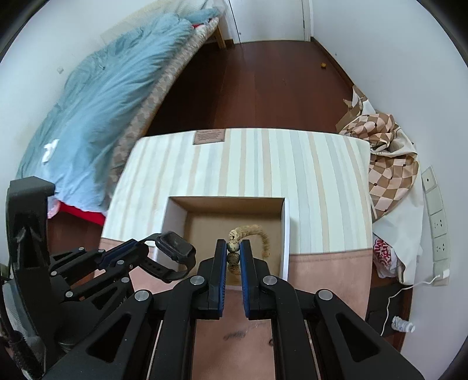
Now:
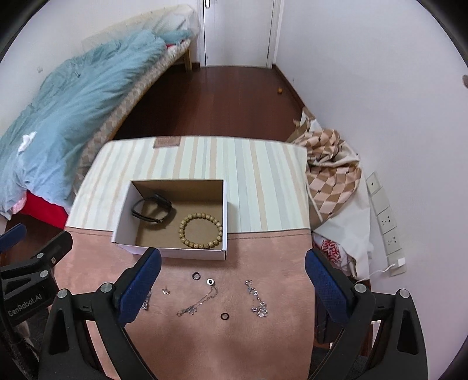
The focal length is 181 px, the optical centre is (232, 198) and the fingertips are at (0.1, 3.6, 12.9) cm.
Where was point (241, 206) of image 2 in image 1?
[302, 221]
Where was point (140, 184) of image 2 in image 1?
[181, 199]
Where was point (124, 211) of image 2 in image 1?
[165, 225]
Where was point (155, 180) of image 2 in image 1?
[198, 196]
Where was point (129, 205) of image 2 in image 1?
[170, 219]
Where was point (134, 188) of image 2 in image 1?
[174, 203]
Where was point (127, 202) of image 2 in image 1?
[168, 216]
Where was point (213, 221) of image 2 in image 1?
[267, 237]
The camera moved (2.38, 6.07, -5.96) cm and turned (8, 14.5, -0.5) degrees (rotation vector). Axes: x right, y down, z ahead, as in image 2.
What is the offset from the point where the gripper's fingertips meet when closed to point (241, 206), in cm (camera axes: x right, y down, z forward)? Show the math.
Same point in image 1: (302, 221)
Lens distortion: small
Without the rotation = (302, 221) rotated by (-8, -14.5, 0.5) degrees = (254, 246)
Disparity in y = 246 - 206 = 40 px
Pixels from centre = 246 - 198 = 48 px
Depth = (focal length * move down - pixels from centre * move ahead) / disparity = (181 * 6.07 - 48 * (-5.96)) / 40 = (1098.67 - (-286.08)) / 40 = 1384.75 / 40 = 34.6 cm
Right of the camera = (x - centre x) * depth / focal length = (241 - 232) * 34.6 / 181 = 1.7 cm
Down from the camera = (y - centre y) * depth / focal length = (206 - 198) * 34.6 / 181 = 1.5 cm
From the fingertips = (right, down, depth) - fingertips = (1.7, 1.5, 34.6) - (0.1, 3.6, 12.9) = (1.6, -2.1, 21.7) cm
Would the fingertips close on that exact spot? no
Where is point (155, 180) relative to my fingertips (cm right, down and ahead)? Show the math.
Same point in image 1: (198, 196)
Lens distortion: small
Without the rotation = (198, 196) rotated by (-8, -14.5, 0.5) degrees = (146, 222)
Disparity in y = 222 - 180 = 42 px
Pixels from centre = 222 - 198 = 24 px
Depth = (focal length * move down - pixels from centre * move ahead) / disparity = (181 * 6.07 - 24 * (-5.96)) / 42 = (1098.67 - (-143.04)) / 42 = 1241.71 / 42 = 29.6 cm
Right of the camera ~ -13.6 cm
Down from the camera ~ -3.1 cm
From the fingertips = (right, down, depth) - fingertips = (-13.6, -3.1, 29.6) - (0.1, 3.6, 12.9) = (-13.7, -6.7, 16.7) cm
Would the fingertips close on that exact spot? no
